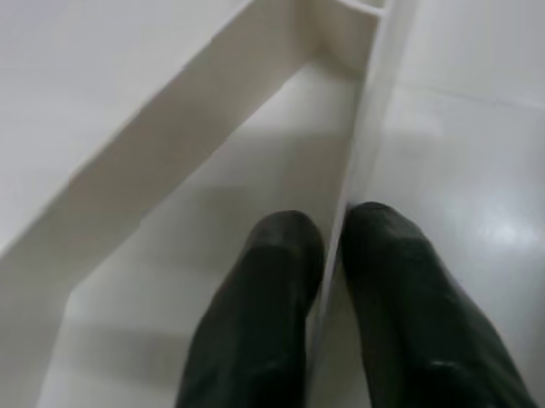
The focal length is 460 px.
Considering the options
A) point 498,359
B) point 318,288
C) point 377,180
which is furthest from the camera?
point 377,180

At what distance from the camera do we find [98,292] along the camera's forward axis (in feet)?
0.403

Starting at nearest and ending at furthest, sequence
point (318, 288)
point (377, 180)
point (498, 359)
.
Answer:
1. point (498, 359)
2. point (318, 288)
3. point (377, 180)

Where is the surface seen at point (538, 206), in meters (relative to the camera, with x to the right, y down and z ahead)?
(0.062, 0.001, 0.102)

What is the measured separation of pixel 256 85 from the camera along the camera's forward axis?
0.111 meters

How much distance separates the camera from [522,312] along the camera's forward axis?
0.098 m

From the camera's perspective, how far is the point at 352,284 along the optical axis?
0.087 m

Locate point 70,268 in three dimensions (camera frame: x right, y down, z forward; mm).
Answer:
(-51, 16, 116)

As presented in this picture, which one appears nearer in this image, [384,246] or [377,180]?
[384,246]

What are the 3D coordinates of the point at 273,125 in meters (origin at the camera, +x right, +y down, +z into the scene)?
(0.000, -0.021, 0.117)

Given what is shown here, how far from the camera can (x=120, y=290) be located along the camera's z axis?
12.3 centimetres

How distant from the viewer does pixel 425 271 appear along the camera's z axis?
0.066 m

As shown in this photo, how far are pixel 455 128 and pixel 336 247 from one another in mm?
44

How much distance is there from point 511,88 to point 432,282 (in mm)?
66

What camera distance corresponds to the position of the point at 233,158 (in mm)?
119

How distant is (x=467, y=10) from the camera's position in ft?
0.356

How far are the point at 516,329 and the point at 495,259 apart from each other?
16 mm

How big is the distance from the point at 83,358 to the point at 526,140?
12.7 centimetres

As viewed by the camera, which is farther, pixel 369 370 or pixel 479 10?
pixel 479 10

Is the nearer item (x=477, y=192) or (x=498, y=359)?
(x=498, y=359)

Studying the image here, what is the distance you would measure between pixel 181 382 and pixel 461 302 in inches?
1.66

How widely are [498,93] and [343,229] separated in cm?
5.4

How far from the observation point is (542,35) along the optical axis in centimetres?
10.6
